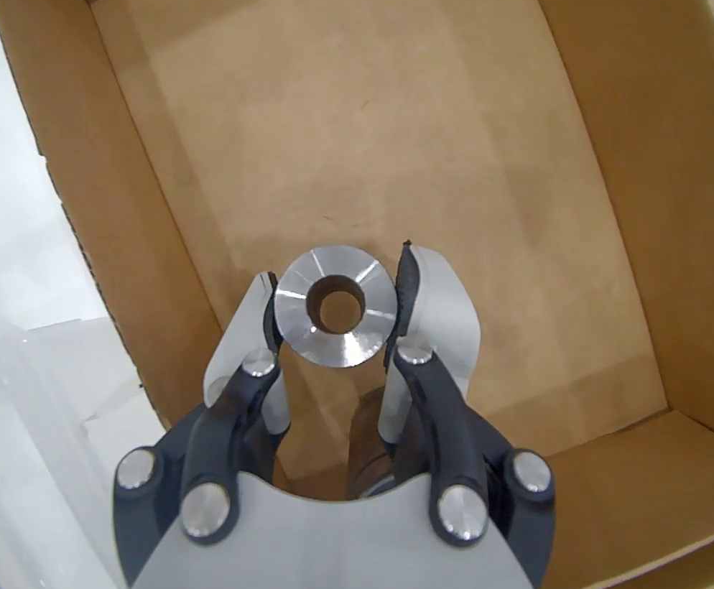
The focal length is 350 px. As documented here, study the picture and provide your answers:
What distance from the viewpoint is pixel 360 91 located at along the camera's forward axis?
0.506ft

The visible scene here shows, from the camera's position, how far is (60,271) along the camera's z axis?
0.176m

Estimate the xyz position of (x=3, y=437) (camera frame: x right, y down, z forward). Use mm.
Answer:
(-214, 87, 193)

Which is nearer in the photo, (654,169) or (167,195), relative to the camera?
(654,169)

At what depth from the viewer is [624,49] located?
0.118m

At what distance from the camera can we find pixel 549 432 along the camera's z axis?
18.0 cm

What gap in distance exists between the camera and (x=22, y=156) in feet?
0.546

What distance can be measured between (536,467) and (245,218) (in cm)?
15.1

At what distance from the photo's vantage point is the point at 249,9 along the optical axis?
149 mm

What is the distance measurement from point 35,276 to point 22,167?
5.9 cm

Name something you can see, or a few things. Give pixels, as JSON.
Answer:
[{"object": "metal ring", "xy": [336, 319]}]

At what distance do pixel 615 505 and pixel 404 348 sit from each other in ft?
0.438

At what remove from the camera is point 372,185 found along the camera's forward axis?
161 mm

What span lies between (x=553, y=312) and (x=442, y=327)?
100mm

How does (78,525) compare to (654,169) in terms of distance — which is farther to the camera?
(78,525)

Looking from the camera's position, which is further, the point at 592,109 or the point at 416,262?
the point at 592,109

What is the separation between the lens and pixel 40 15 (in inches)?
4.59

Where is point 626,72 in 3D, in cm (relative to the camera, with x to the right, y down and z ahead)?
(10.4, -8.6, 12.3)
